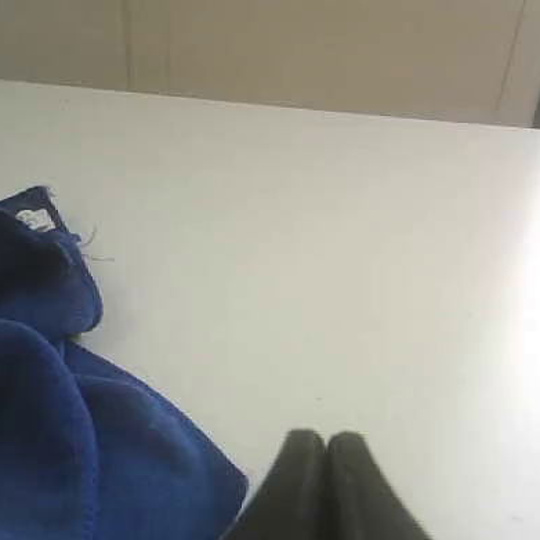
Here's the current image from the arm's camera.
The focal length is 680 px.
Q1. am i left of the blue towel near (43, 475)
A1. no

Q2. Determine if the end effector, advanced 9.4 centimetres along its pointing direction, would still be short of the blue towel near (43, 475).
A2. yes

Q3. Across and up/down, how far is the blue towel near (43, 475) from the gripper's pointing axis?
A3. 12.1 centimetres to the left, 10.4 centimetres down

